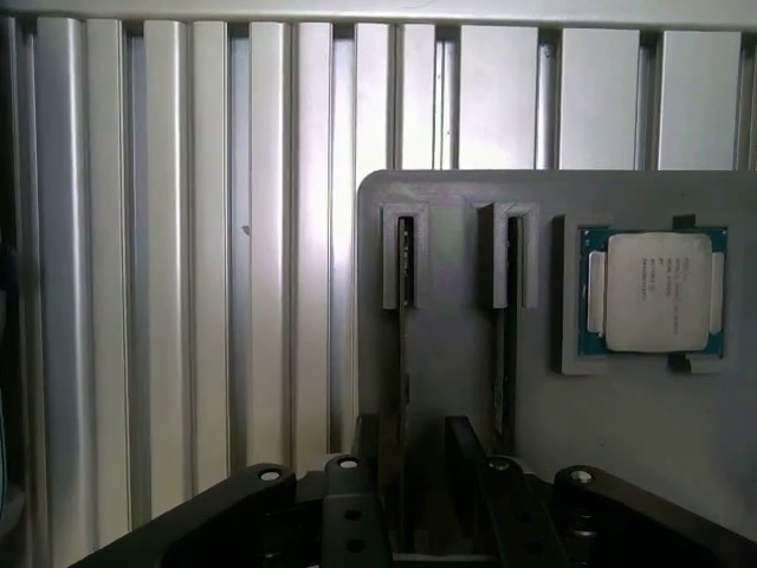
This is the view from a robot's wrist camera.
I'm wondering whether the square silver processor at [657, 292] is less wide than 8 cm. Yes
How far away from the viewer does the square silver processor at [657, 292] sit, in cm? Looks like 16.2 cm.
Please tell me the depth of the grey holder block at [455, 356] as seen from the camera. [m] That's 0.176 m.
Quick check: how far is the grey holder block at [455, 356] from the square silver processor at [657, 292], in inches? 2.9 in or so.
